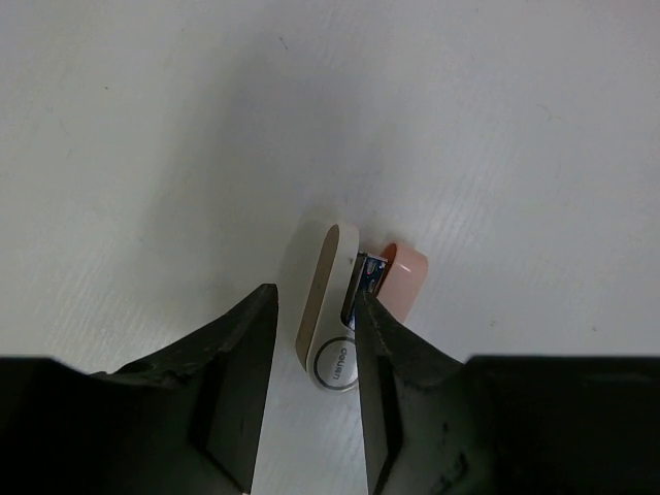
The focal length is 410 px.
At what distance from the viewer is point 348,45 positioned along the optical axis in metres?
0.173

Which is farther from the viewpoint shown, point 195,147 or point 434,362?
point 195,147

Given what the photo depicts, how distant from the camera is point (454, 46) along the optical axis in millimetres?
183

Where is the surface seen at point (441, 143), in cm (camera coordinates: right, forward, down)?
(5.1, 18.5, -4.9)

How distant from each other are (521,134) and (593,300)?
96 millimetres

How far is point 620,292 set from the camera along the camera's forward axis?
0.214 m

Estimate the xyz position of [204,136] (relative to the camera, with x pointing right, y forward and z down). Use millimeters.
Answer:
(-50, 163, -46)

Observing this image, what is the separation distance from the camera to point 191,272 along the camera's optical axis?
165 millimetres

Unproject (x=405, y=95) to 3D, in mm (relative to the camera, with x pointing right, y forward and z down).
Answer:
(34, 180, -69)

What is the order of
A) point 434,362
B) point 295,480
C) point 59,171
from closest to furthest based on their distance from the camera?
point 434,362 < point 59,171 < point 295,480

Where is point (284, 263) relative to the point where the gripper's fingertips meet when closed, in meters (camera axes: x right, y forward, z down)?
(-0.013, 0.024, -0.011)

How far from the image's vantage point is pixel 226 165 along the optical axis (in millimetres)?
165

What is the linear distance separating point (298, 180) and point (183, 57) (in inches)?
2.60

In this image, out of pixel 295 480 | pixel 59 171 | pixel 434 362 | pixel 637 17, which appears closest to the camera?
pixel 434 362

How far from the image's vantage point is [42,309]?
0.154 metres

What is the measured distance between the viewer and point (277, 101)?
0.551 ft

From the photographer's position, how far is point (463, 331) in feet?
0.638

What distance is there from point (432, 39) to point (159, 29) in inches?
4.55

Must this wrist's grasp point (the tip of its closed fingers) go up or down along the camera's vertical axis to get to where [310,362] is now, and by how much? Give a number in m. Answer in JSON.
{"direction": "down", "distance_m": 0.025}

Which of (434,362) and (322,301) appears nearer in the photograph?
(434,362)

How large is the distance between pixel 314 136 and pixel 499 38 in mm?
102

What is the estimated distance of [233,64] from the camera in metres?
0.163

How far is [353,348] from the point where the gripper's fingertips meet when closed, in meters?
0.026

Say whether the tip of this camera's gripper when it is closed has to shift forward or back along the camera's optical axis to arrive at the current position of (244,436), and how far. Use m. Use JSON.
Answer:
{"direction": "back", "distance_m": 0.049}

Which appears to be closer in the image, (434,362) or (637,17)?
(434,362)

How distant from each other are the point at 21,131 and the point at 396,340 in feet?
0.509
